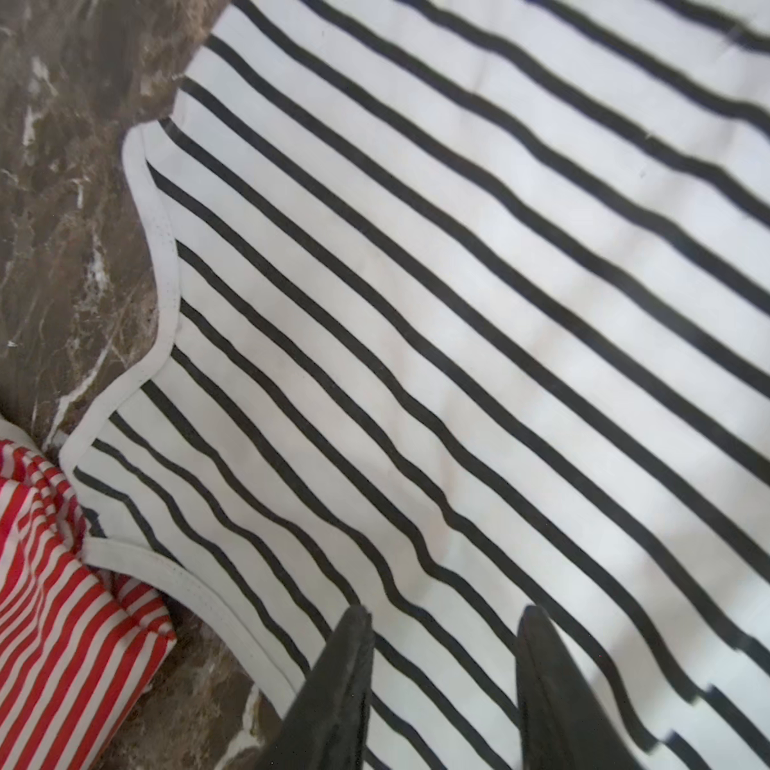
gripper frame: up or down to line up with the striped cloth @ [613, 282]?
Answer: Up
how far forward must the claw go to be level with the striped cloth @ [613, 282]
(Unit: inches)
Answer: About 3.0 inches
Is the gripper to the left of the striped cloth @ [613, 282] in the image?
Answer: Yes
